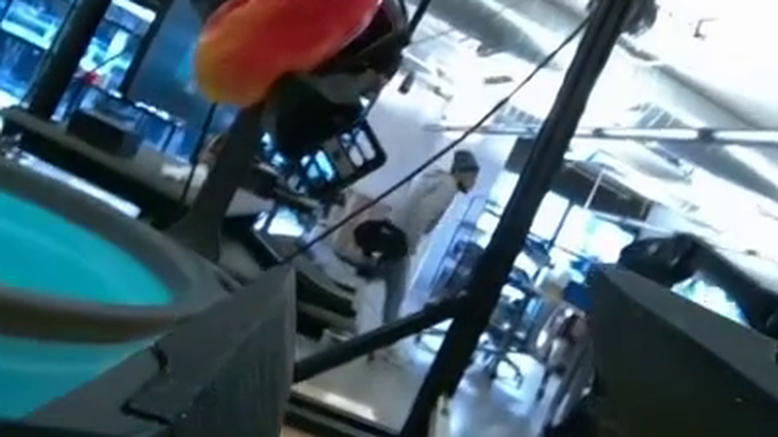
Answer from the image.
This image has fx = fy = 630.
Centering the tool tip on the red fruit at (305,4) calls for a sideways translation of 4.6 centimeters to the left.
In my own camera frame, to point at the red fruit at (305,4) I have to go up.
The along-axis distance from the fingertips to the red fruit at (305,4) works out to 20.5 centimeters.
